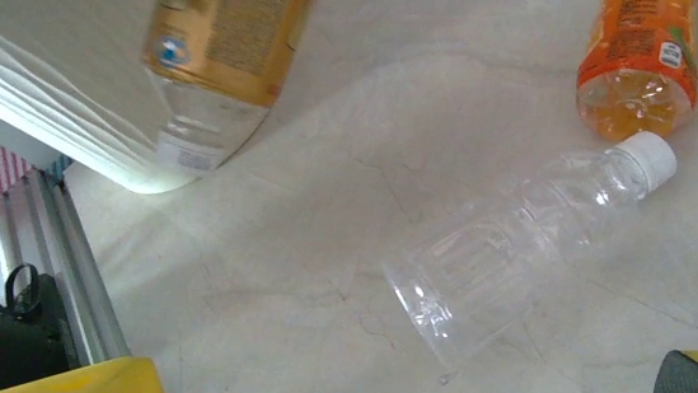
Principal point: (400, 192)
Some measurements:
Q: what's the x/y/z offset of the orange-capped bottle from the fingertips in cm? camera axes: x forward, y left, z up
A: (16.7, -12.3, 9.3)
